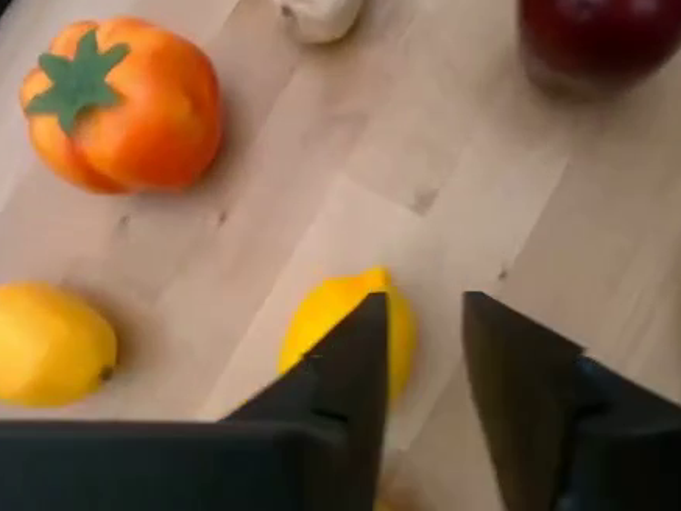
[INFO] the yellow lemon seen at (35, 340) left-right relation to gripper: left
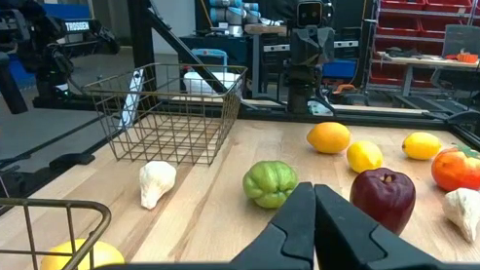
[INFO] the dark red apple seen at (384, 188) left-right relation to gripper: right
